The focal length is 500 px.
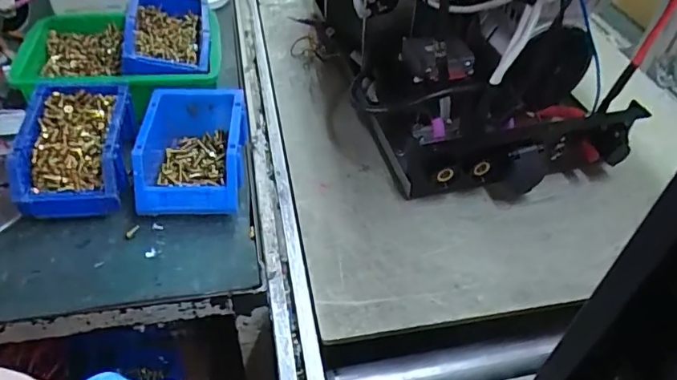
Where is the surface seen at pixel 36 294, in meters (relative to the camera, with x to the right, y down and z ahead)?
(-0.294, 0.102, 0.491)

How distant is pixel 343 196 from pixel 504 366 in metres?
0.263

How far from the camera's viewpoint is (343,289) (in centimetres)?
52.8

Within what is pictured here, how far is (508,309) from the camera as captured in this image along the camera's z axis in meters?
0.525

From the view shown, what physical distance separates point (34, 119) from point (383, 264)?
1.389 ft

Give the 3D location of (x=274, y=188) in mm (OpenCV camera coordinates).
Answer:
(-80, -2, 635)

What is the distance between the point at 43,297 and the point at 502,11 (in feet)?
2.102

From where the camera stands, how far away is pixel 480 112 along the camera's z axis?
579 mm

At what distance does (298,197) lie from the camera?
624 millimetres

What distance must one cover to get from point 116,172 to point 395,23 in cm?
40.6

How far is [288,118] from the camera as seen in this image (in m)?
0.740

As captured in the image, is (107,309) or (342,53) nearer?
(107,309)

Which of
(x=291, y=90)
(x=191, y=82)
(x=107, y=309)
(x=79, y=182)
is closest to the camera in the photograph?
(x=107, y=309)

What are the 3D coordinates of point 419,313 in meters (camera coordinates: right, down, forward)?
(0.082, 0.126, 0.514)

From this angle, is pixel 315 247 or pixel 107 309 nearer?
pixel 107 309

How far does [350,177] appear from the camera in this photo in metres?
0.650

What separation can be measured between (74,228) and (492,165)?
0.471 metres

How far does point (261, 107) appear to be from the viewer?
77.7cm

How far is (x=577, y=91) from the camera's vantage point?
0.707m

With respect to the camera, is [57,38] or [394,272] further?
[57,38]

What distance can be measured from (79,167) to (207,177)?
13.3 cm

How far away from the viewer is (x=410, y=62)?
70.3 centimetres

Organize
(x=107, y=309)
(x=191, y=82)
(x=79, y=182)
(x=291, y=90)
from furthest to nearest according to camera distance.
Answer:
1. (x=291, y=90)
2. (x=191, y=82)
3. (x=79, y=182)
4. (x=107, y=309)
